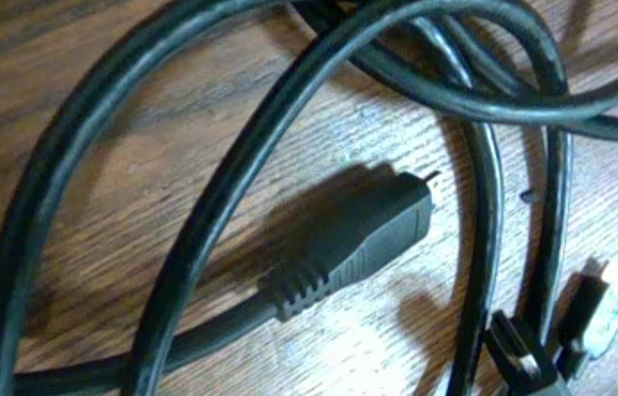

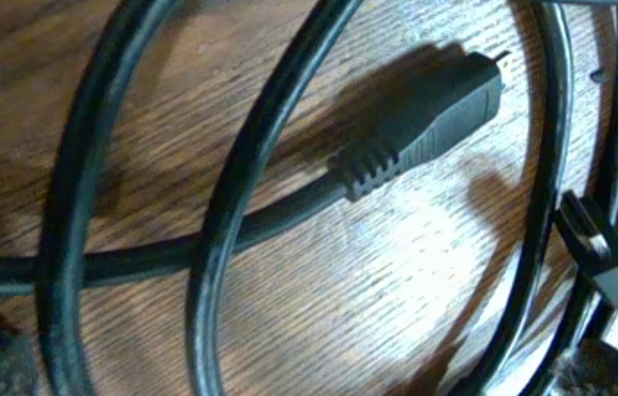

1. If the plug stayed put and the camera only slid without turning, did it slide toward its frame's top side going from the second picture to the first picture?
yes
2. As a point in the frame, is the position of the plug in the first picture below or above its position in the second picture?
below
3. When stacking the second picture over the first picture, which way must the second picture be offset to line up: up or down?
down
